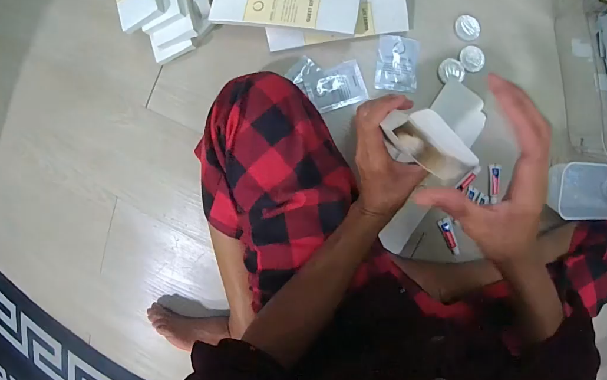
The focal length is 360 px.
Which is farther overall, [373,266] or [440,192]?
[373,266]

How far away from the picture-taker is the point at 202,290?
54.4 centimetres

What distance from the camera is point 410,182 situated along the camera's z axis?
340 mm

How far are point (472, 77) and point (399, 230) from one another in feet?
0.803

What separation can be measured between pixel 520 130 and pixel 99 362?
30.43 inches

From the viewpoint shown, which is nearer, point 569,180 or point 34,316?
point 569,180

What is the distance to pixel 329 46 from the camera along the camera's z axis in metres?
0.473

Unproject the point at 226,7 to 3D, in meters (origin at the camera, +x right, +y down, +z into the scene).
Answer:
(-0.107, -0.239, 0.429)

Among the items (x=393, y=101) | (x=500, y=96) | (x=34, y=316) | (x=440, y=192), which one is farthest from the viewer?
(x=34, y=316)

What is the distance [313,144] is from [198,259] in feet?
0.874

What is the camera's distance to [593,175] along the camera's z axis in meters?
0.453

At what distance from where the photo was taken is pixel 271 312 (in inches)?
14.40

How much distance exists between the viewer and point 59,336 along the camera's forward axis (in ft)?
1.917

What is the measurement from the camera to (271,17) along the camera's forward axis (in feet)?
1.397

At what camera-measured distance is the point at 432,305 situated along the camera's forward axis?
1.391 ft

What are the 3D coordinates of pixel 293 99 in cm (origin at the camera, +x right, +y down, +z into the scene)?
(-1.3, -10.9, 42.8)

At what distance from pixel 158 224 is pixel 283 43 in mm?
331

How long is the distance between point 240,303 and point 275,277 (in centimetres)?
10.5

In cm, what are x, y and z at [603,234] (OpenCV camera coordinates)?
(42.8, 7.2, 38.6)

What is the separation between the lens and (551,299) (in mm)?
255

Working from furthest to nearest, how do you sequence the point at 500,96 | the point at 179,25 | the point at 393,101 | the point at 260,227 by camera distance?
the point at 179,25 > the point at 260,227 > the point at 393,101 > the point at 500,96

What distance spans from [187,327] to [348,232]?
1.021ft

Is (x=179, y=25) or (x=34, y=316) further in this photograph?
(x=34, y=316)
